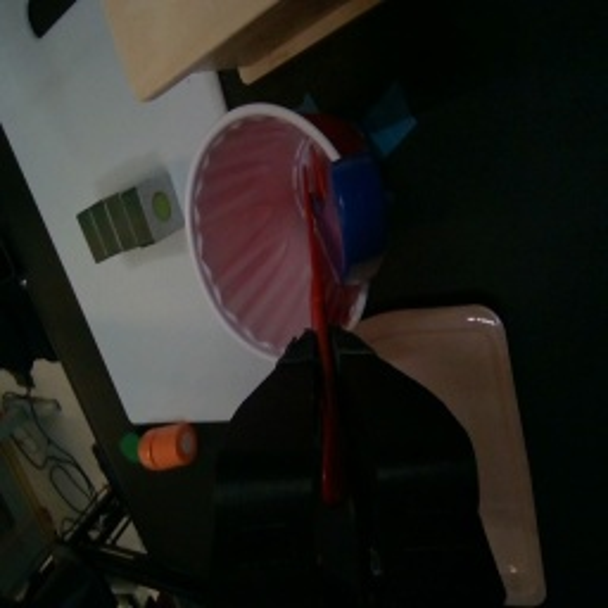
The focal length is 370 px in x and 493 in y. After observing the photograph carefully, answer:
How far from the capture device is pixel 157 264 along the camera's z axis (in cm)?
38.0

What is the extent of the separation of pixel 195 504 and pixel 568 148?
503mm

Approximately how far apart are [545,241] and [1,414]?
2743 millimetres

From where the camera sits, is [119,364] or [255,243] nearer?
[255,243]

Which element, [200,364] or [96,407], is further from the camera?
[96,407]

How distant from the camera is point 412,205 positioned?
0.851ft

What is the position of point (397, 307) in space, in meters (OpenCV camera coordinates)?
(0.071, 0.002, 0.290)

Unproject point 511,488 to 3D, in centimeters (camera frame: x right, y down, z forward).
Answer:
(16.7, 11.1, 29.8)

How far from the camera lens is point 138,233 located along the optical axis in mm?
325

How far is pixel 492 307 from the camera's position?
0.852 feet

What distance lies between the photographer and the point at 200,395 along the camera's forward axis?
0.421m

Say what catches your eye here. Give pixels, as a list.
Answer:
- red knife (328,393)

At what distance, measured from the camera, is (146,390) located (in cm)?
46.4

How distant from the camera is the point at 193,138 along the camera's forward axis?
312mm

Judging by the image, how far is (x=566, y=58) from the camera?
200mm

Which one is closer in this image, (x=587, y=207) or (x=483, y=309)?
(x=587, y=207)

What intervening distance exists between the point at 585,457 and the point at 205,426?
36.6cm

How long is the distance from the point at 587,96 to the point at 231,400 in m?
0.349
